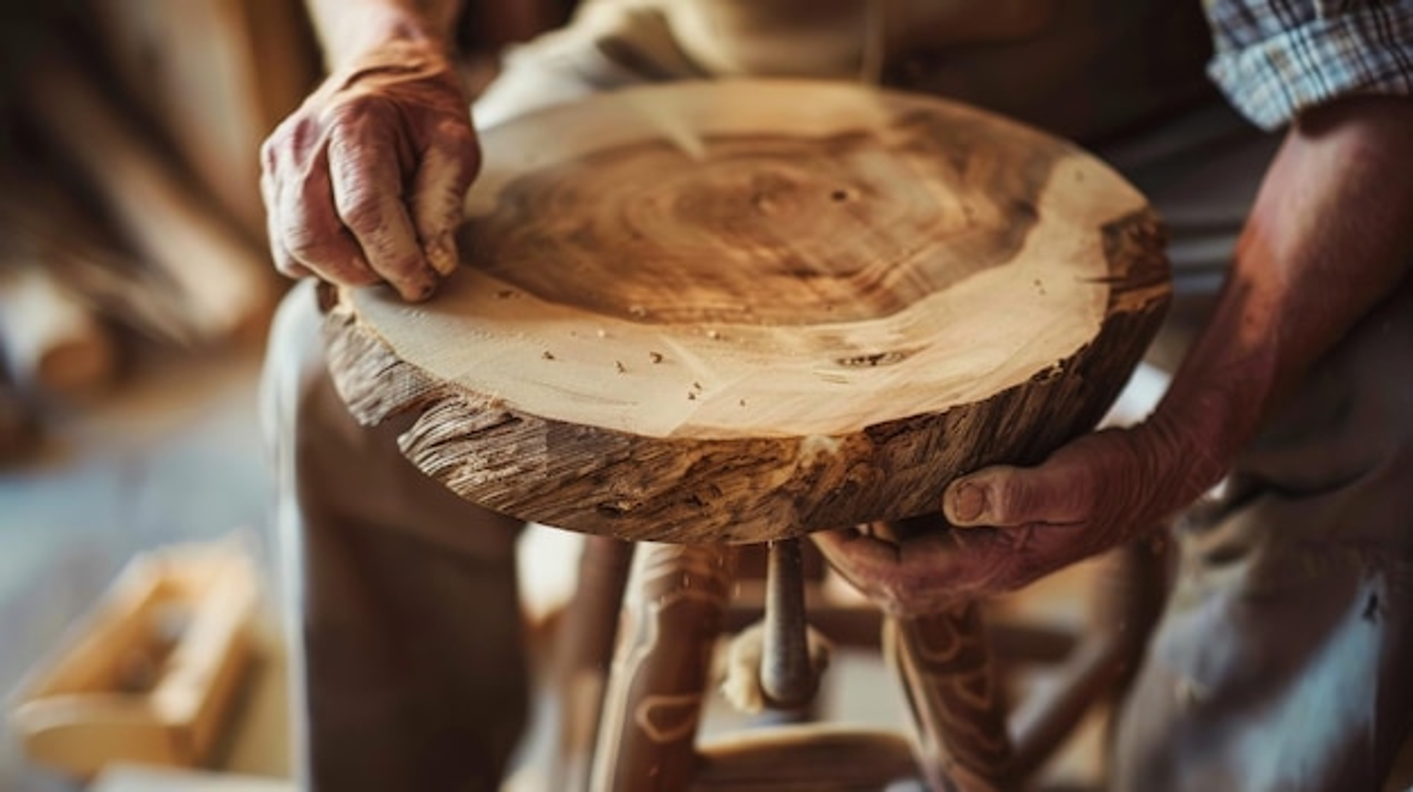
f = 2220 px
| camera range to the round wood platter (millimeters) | 983 |
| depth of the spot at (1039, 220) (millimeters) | 1057 |
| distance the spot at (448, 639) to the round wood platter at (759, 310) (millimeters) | 414 |
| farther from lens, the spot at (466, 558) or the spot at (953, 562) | spot at (466, 558) |
